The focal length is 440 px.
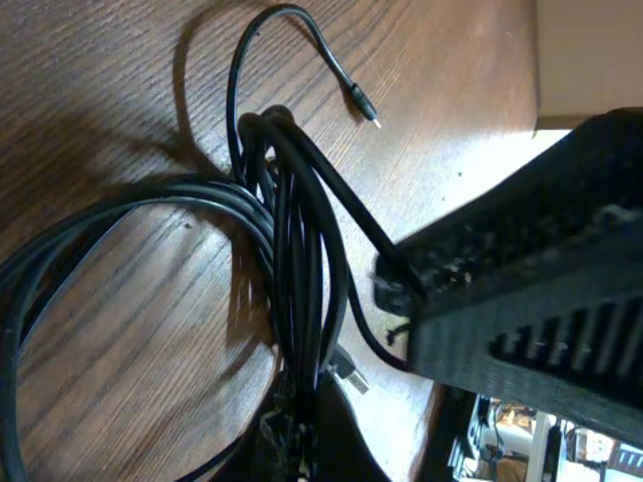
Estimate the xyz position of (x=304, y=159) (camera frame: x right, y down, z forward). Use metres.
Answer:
(-0.004, -0.018, 0.097)

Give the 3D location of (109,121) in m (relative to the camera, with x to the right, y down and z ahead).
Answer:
(-0.061, -0.034, 0.123)

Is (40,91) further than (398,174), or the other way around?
(398,174)

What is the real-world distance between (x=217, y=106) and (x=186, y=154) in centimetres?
2.3

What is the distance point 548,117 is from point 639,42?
6.53 inches

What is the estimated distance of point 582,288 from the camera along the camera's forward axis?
7.8 centimetres

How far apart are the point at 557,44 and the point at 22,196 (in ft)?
2.733

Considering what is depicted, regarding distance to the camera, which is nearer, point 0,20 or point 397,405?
point 0,20

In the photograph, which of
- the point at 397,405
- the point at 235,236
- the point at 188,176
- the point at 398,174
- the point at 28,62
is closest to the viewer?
the point at 28,62

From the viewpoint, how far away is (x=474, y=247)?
10.2 cm

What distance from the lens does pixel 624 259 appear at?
0.075 m

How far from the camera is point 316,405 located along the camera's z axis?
7.6 cm

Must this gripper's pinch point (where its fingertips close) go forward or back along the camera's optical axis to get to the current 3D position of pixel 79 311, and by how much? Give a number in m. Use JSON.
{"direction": "forward", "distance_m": 0.024}

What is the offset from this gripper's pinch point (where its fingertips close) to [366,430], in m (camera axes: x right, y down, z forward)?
(0.031, 0.088, 0.185)

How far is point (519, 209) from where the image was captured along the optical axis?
103 millimetres

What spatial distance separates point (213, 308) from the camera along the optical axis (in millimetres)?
161

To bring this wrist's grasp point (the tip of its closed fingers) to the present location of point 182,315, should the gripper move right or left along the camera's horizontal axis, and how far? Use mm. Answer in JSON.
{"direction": "left", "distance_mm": 45}

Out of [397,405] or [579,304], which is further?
[397,405]

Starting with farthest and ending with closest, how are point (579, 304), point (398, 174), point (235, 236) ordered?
1. point (398, 174)
2. point (235, 236)
3. point (579, 304)

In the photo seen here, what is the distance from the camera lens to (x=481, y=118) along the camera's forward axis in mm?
459

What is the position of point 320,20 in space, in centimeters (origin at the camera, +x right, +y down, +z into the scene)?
(0.0, -10.4, 20.5)

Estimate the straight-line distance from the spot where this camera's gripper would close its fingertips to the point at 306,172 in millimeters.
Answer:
49

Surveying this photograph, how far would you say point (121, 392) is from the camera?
0.132 meters

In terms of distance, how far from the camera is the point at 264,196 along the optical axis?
166 millimetres

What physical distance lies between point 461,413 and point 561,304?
0.372m

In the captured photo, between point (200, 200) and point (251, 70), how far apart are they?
60 millimetres

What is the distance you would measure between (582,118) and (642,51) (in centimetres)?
12.8
